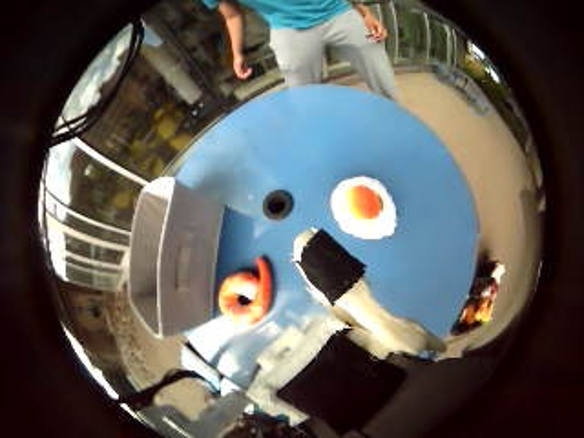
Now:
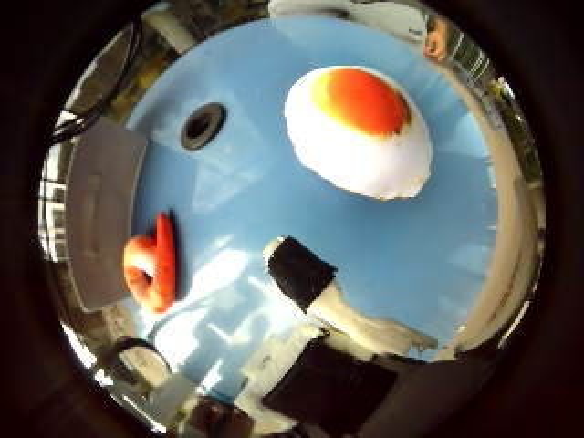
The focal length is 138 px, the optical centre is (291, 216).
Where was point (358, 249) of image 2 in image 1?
[373, 263]
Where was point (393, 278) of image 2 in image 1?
[394, 275]
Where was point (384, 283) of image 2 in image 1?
[389, 278]
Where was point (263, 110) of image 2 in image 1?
[315, 198]
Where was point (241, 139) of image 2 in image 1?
[307, 216]
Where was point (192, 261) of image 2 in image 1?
[284, 284]
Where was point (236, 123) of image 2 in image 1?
[301, 205]
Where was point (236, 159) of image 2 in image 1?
[307, 227]
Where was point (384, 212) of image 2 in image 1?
[382, 244]
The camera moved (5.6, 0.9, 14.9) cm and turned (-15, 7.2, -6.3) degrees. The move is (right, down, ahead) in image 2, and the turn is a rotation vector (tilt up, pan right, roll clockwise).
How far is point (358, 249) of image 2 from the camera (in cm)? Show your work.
Same point in image 1: (373, 263)
Lens distortion: too large to triangulate
Depth by eye ≈ 11.4 cm
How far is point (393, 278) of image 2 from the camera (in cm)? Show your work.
Same point in image 1: (394, 275)
Lens distortion: too large to triangulate
Depth by eye ≈ 10.9 cm
